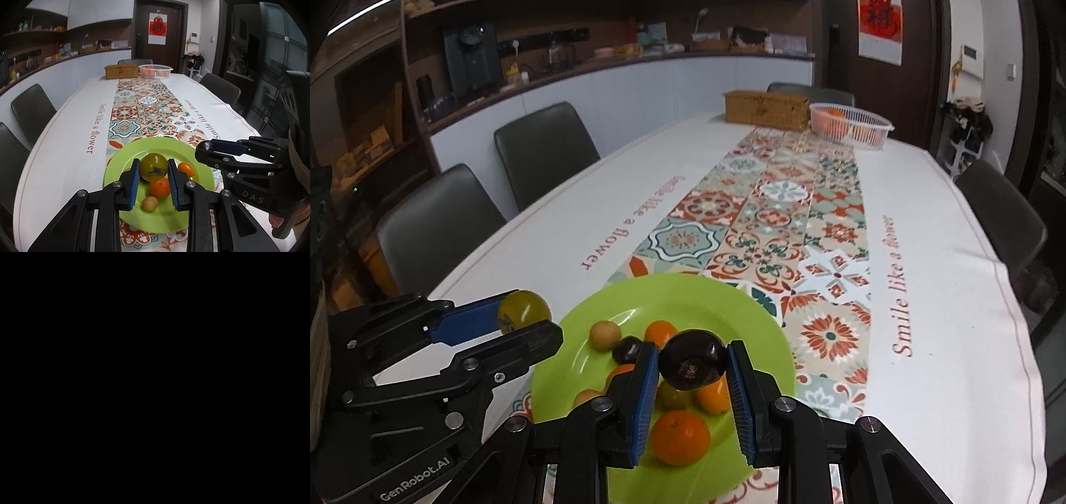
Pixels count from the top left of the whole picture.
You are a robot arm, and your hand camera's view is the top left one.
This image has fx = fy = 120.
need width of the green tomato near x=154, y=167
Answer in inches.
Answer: 1.0in
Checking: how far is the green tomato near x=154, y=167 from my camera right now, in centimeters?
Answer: 10.1cm
